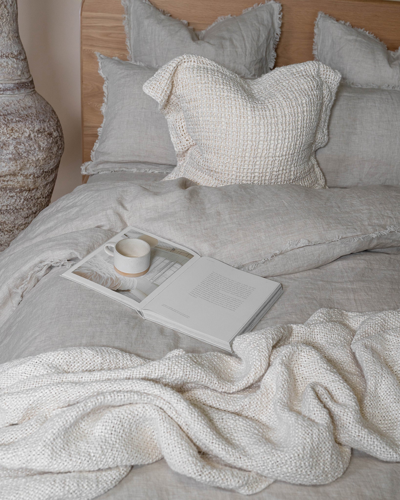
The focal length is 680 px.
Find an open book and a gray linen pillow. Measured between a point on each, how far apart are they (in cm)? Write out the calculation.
Open book: pixel (182, 290), depth ≈ 152.4 cm
Gray linen pillow: pixel (130, 124), depth ≈ 210.7 cm
Difference in the image plane ≈ 51.3 cm
Depth difference = 210.7 - 152.4 = 58.3 cm
Distance = √(difference in the image plane² + depth difference²) = √(51.3² + 58.3²) = 77.7 cm
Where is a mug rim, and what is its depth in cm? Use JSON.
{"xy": [132, 239], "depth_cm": 157.1}
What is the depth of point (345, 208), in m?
1.707
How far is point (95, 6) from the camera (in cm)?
226.1
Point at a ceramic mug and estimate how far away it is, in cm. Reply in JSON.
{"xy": [130, 256], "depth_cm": 154.0}
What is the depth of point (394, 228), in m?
1.685
